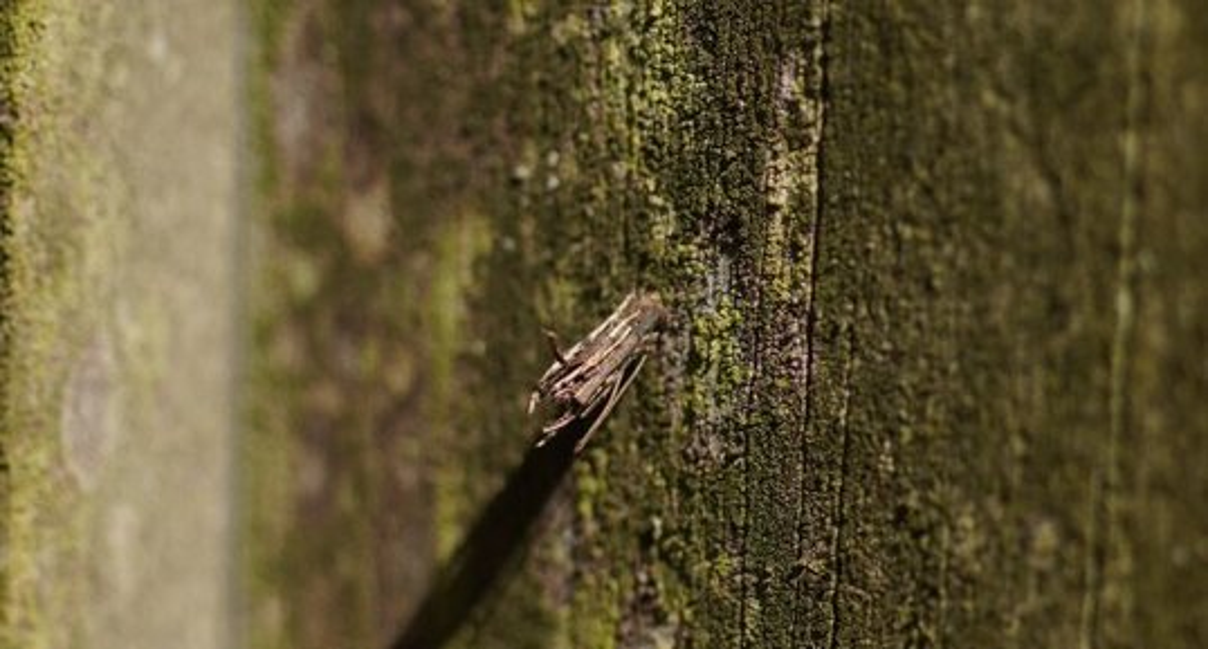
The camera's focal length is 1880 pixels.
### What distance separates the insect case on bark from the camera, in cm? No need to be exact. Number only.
11

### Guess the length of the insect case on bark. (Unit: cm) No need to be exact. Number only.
1

